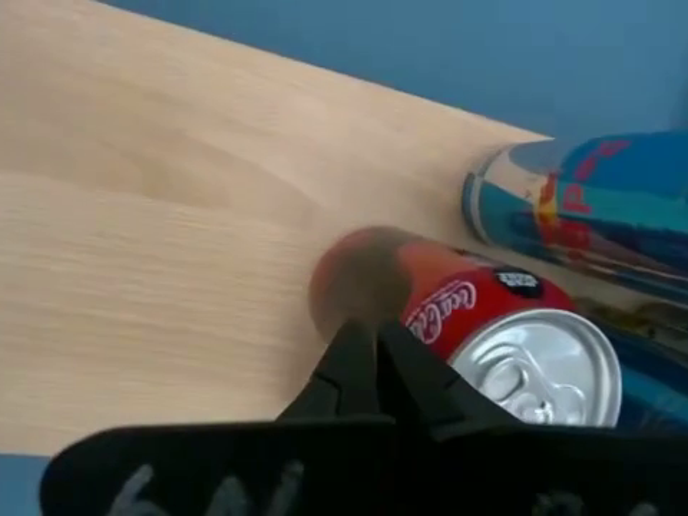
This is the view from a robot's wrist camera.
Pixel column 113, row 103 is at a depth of eighteen centimetres.
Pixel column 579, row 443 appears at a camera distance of four centimetres.
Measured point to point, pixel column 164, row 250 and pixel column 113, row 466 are seventeen centimetres apart.
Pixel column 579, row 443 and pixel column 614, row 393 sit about ten centimetres from each other.
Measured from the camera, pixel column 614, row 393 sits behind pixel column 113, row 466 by eight centimetres.
